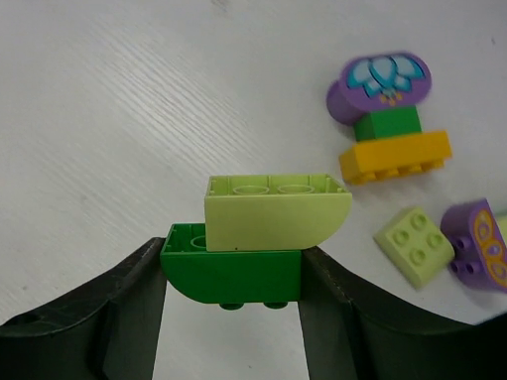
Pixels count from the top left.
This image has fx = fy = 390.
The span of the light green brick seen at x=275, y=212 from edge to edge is 47 millimetres.
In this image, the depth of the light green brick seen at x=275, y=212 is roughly 127 millimetres.
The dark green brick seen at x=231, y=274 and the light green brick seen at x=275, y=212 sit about 26 millimetres from each other.
